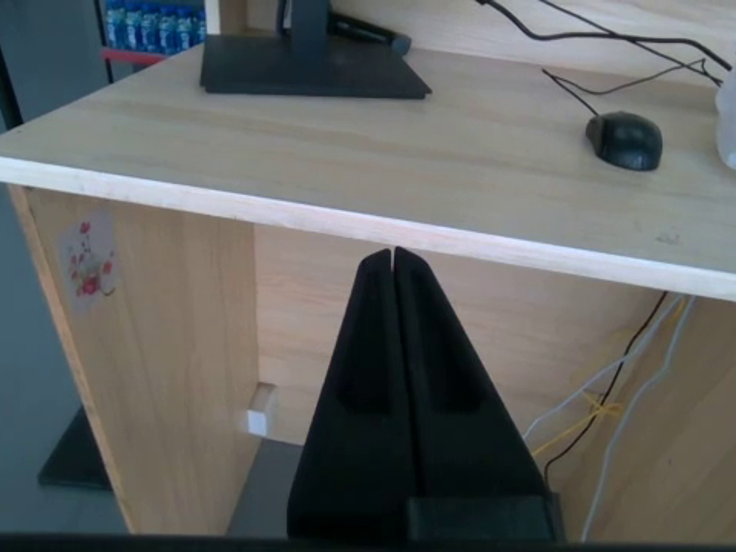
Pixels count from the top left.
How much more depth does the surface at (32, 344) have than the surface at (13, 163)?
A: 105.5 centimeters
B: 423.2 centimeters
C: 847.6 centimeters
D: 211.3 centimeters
A
